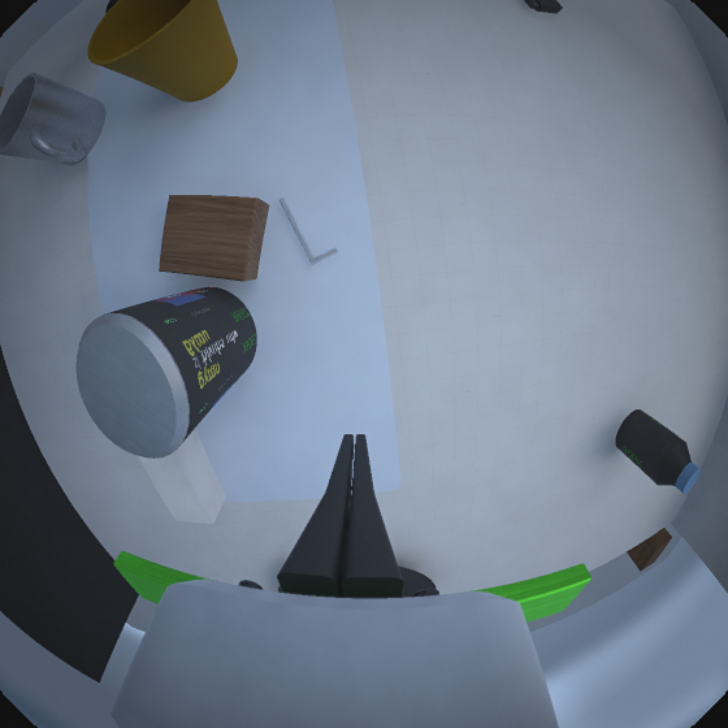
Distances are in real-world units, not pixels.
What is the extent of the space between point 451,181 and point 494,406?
0.178m

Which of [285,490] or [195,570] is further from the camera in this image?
[195,570]

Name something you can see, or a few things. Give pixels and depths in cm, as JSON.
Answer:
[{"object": "bottle", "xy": [657, 451], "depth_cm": 19.3}, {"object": "hex key", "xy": [302, 237], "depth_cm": 18.7}, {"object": "block", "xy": [213, 235], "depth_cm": 16.1}, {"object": "can", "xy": [163, 367], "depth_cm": 10.3}]

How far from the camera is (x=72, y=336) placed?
0.204 metres

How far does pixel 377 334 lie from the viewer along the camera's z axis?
0.214 metres

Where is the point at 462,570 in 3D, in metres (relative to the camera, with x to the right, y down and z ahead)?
(0.127, 0.267, 0.317)

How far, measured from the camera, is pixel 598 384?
0.767ft

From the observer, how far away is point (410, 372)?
224 mm

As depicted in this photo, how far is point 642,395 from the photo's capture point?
242 mm

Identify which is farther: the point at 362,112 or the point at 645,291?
the point at 645,291

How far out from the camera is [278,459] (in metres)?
0.248

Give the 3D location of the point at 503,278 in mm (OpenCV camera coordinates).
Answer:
(103, -63, 202)

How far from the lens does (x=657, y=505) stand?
32.3cm

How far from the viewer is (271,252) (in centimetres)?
19.3

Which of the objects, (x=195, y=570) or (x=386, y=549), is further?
(x=195, y=570)

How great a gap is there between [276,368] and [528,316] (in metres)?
0.198

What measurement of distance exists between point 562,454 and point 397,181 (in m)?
0.294

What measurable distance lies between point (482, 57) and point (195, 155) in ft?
0.778
